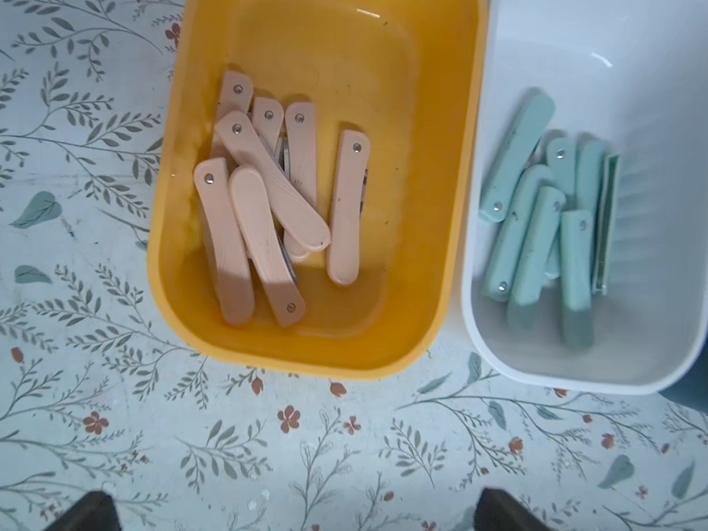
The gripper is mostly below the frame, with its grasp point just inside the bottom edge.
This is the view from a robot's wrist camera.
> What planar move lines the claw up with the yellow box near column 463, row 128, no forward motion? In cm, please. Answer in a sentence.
8.9 cm to the right and 6.6 cm up should do it.
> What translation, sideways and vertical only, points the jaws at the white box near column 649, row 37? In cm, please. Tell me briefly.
Correction is 23.7 cm to the right and 11.4 cm up.
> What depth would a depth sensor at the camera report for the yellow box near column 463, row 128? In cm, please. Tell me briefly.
It's roughly 22.0 cm from the lens.
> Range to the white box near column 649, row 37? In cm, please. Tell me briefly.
Maybe 26.8 cm.
